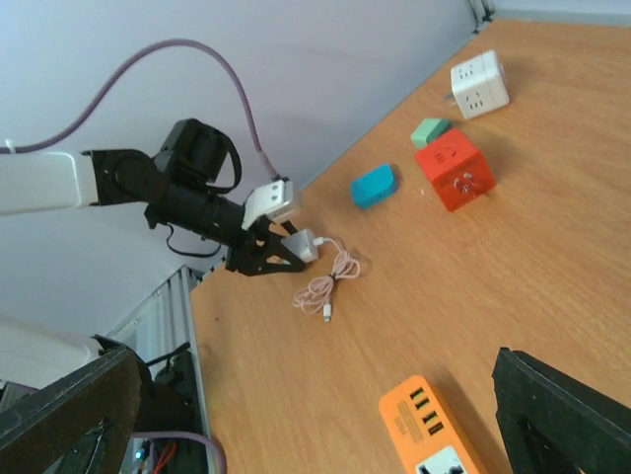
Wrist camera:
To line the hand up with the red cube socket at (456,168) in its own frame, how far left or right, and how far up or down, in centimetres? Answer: right: 14.9 centimetres; down: 4.4 centimetres
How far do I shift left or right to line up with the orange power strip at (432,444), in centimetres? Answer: right: 8.9 centimetres
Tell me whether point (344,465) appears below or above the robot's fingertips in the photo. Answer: below
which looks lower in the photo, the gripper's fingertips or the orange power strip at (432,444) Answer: the orange power strip at (432,444)
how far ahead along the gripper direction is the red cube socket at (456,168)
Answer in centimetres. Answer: 33.1 centimetres
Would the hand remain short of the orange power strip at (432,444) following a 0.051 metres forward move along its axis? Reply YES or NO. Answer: YES
